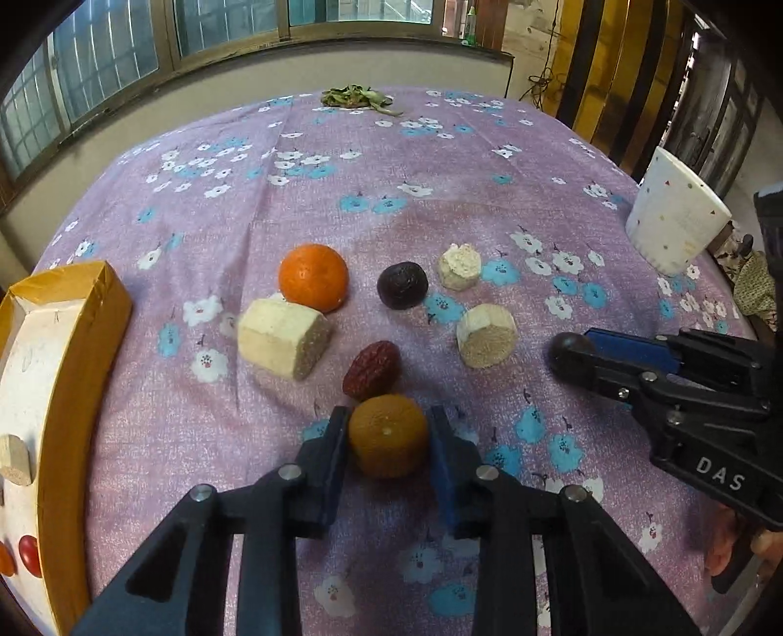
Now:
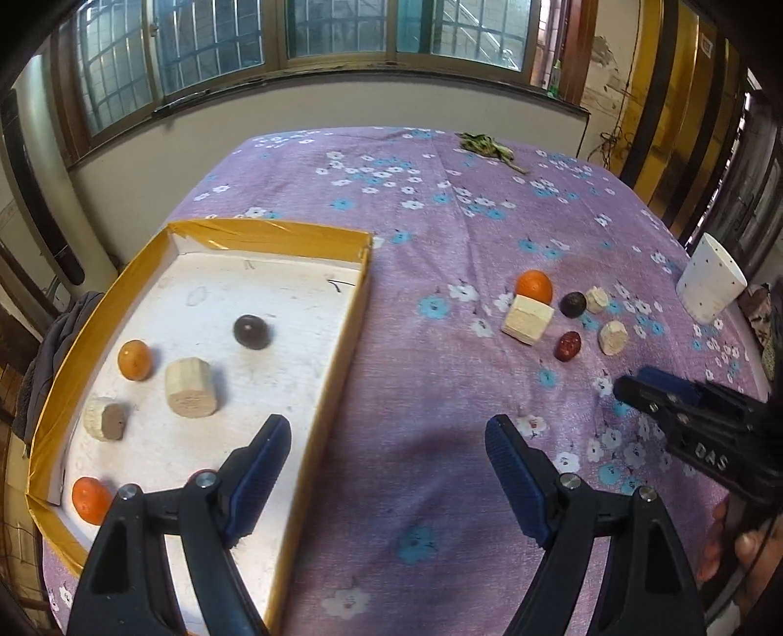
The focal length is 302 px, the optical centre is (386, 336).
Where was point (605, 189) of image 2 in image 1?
[518, 120]
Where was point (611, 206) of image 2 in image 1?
[525, 136]
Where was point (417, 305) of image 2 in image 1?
[158, 339]
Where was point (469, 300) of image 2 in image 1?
[199, 322]
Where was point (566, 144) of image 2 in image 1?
[490, 92]
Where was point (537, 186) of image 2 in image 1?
[410, 126]
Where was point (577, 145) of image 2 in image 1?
[503, 91]
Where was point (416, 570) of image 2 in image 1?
out of view
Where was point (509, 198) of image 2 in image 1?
[356, 146]
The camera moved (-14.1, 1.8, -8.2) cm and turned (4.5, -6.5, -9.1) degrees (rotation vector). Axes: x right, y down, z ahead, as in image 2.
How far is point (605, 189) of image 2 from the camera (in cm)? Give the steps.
Same point in image 1: (518, 120)
Lens distortion: too large to triangulate
Depth ≈ 44.5 cm
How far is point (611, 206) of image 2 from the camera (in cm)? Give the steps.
Same point in image 1: (525, 136)
Lens distortion: too large to triangulate
Depth ≈ 40.1 cm
